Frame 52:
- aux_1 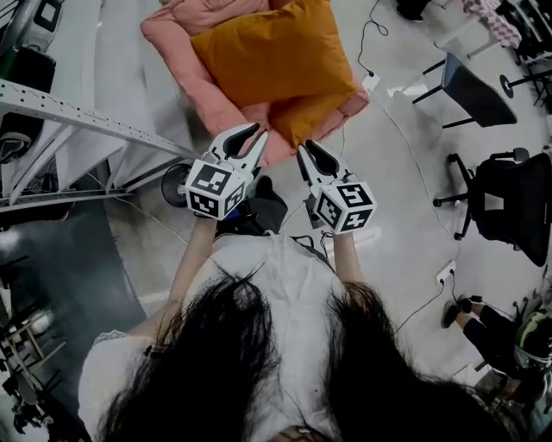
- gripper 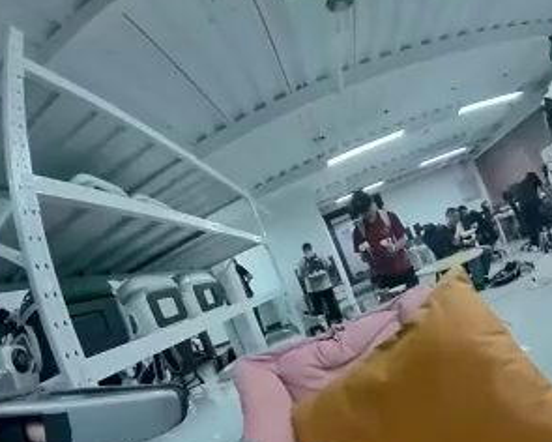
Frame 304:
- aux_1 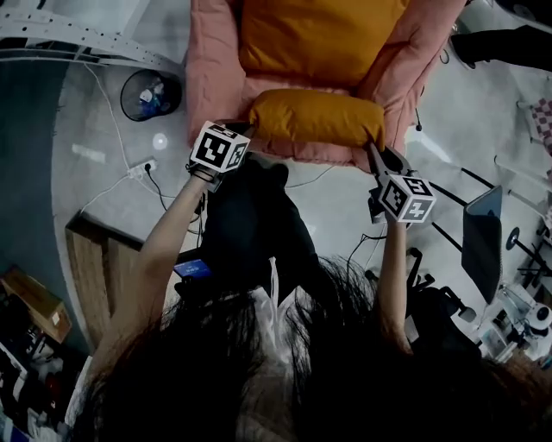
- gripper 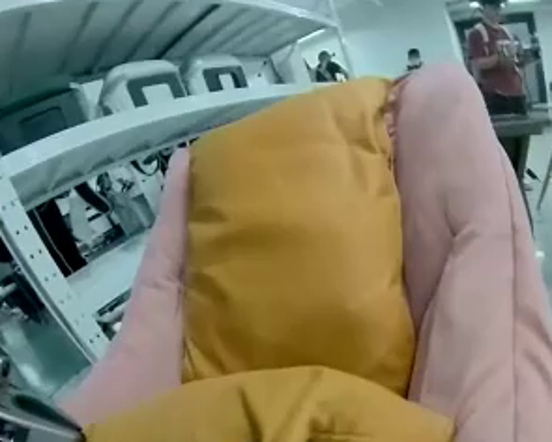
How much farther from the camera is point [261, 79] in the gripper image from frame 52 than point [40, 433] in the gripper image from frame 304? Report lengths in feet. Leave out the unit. 8.7
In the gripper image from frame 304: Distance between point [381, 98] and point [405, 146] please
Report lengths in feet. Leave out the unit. 0.3
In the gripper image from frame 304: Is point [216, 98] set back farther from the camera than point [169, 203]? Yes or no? yes
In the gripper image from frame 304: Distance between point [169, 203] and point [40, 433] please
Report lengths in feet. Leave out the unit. 1.6
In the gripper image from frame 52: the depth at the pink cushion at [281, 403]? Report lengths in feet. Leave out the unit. 1.9
